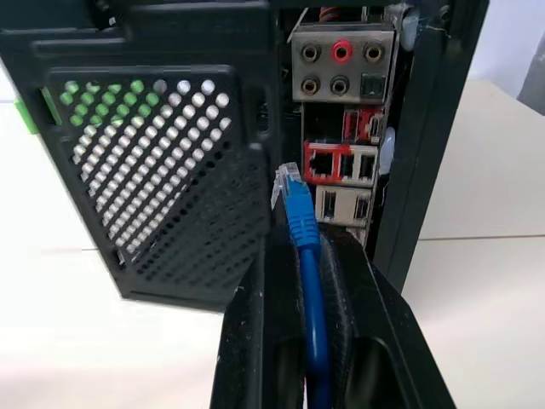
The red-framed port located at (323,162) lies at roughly 6.1 inches from the camera.
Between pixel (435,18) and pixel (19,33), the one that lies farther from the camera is pixel (19,33).
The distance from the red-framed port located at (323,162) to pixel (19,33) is 5.5 inches.
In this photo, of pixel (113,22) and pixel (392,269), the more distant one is pixel (392,269).
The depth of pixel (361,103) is 5.3 inches.
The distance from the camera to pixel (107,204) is 7.5 inches.
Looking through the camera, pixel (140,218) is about 7.6 inches away.
